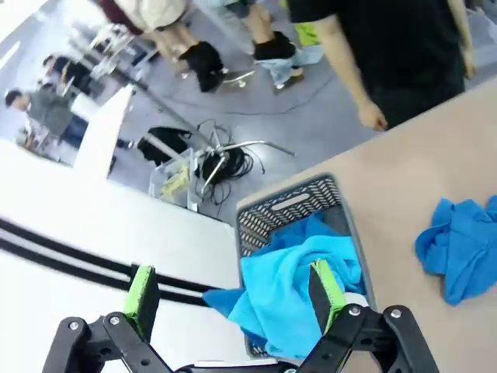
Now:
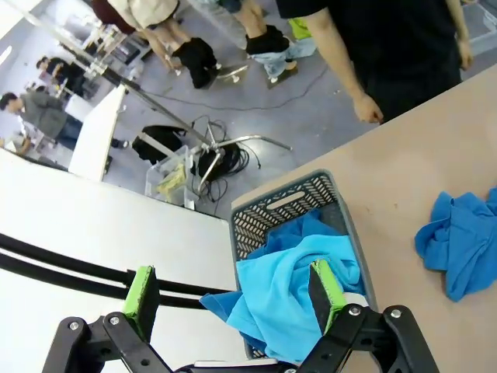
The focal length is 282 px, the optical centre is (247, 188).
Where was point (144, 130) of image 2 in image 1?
[149, 131]
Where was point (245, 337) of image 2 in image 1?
[245, 333]
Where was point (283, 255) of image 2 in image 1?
[287, 252]
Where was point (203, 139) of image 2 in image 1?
[208, 142]
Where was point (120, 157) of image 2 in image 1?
[125, 157]
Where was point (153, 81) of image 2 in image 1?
[159, 83]
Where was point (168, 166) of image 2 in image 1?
[172, 168]
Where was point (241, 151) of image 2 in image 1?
[246, 155]
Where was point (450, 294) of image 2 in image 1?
[448, 298]
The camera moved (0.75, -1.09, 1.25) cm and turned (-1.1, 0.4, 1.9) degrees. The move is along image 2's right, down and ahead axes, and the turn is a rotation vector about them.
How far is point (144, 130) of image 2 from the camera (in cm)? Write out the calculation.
Match in image 1: (149, 131)
Lens distortion: too large to triangulate
Depth: about 221.1 cm
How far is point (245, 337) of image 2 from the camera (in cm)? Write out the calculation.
Match in image 1: (245, 333)
Lens distortion: too large to triangulate
Depth: about 43.0 cm
